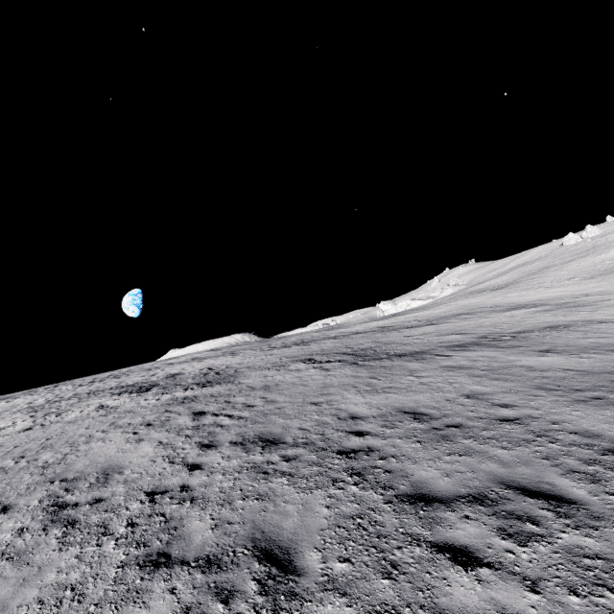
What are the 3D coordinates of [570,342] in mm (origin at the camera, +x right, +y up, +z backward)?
(12800, -1749, -14922)

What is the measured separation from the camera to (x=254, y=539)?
15.2 ft

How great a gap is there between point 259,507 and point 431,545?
2.85 m

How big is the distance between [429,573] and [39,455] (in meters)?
12.7

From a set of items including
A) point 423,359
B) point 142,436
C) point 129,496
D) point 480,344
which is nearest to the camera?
point 129,496

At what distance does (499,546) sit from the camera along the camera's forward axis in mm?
3906

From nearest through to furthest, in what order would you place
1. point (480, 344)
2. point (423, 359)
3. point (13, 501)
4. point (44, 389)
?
1. point (13, 501)
2. point (423, 359)
3. point (480, 344)
4. point (44, 389)

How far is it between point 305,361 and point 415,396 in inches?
463

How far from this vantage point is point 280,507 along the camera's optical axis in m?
5.30

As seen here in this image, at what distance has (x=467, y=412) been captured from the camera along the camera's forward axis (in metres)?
8.37

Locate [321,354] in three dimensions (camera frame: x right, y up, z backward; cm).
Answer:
(113, -361, -2336)

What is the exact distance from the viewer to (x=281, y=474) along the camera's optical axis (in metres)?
6.43

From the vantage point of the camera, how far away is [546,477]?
5.15 meters

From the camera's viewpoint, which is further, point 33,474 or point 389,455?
point 33,474

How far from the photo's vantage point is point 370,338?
93.6 ft

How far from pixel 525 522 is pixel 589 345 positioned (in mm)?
13778

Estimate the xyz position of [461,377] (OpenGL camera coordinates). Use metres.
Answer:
(5.92, -2.70, -11.73)

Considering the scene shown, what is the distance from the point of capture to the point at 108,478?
24.8 ft

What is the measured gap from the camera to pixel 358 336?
3203cm

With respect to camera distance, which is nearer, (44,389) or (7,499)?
(7,499)

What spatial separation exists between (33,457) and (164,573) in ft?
31.7

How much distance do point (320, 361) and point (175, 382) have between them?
11.0m

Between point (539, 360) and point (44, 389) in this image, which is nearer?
point (539, 360)
